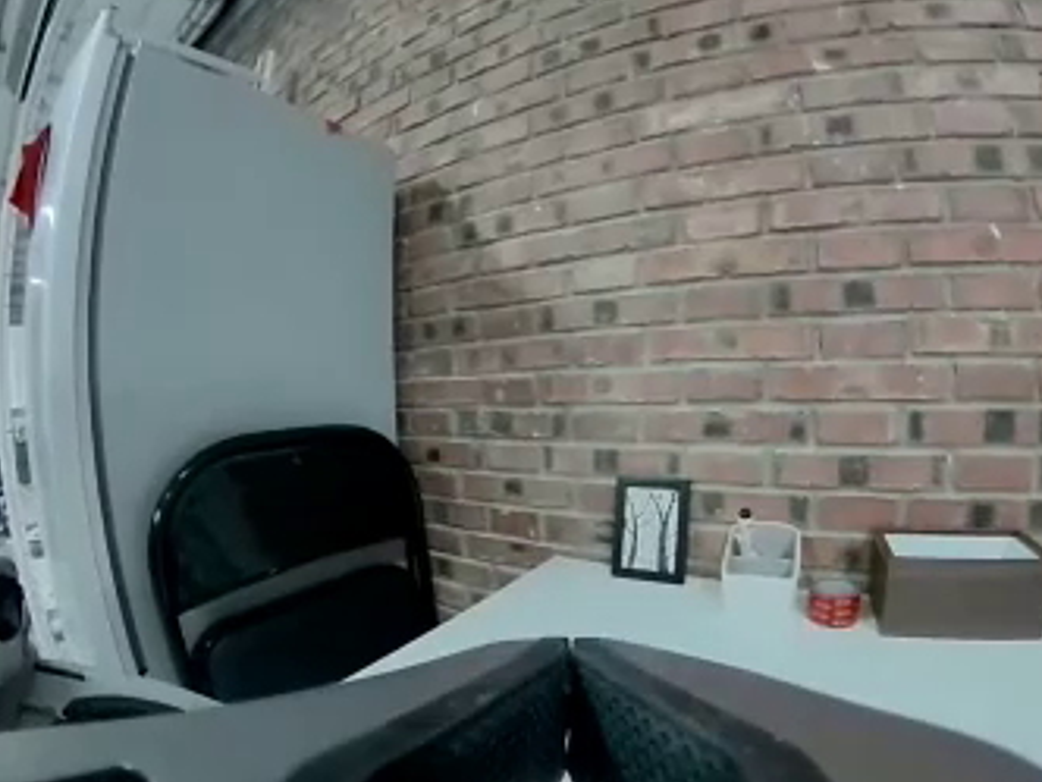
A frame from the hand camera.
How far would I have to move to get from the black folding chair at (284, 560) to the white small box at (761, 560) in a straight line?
637 mm

